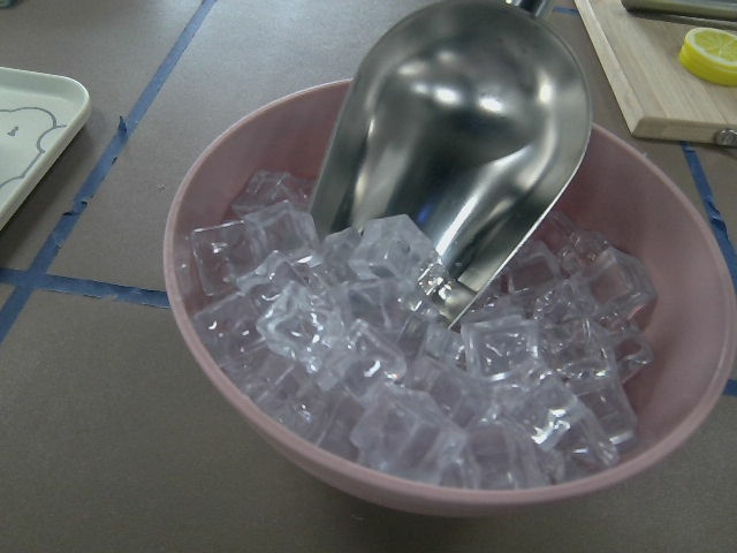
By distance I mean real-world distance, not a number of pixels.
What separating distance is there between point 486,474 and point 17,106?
1.238 ft

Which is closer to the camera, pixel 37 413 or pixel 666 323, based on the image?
pixel 666 323

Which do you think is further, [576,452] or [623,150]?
[623,150]

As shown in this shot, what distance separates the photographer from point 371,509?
226mm

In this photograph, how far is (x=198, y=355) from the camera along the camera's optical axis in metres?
0.16

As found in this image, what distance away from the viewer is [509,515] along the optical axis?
0.754 feet

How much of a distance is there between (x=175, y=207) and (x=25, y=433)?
0.13 metres

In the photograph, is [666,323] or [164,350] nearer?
[666,323]

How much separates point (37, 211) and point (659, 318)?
32.8 centimetres

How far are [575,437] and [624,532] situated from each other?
8.2 centimetres

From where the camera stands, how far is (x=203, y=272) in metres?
0.20

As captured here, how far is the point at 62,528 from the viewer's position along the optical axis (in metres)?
0.21

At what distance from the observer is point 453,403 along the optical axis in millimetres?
185

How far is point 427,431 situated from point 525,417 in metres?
0.04

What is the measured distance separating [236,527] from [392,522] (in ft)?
0.21

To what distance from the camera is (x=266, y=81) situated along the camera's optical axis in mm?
405

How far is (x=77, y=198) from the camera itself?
0.32m

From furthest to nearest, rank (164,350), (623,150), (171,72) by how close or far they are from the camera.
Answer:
(171,72) > (164,350) > (623,150)

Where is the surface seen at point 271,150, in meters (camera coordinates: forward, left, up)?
(0.239, 0.044, 0.058)

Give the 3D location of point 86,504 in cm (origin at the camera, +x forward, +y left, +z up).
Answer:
(21.8, 11.5, -9.2)

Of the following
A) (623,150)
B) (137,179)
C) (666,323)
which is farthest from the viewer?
(137,179)

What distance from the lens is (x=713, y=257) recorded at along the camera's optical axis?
0.657ft

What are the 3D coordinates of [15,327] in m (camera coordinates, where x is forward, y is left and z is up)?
(0.263, 0.174, -0.024)
